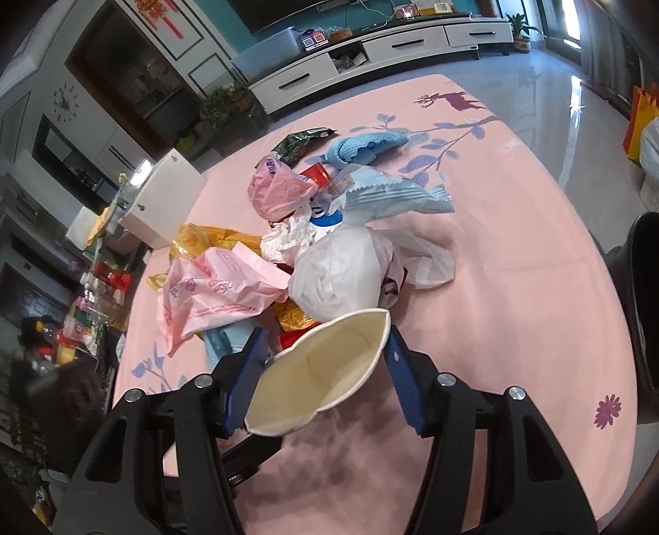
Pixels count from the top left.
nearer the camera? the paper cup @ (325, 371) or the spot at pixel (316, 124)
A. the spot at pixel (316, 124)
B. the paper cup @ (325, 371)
B. the paper cup @ (325, 371)

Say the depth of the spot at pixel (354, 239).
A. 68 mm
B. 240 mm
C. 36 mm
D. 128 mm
D. 128 mm

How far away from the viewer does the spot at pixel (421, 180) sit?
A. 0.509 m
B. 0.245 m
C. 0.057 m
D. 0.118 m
B. 0.245 m

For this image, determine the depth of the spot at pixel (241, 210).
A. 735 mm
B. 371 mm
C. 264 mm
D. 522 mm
B. 371 mm

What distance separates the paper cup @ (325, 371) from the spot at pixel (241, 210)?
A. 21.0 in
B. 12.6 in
B. 12.6 in

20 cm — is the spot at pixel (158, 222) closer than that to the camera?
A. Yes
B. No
B. No

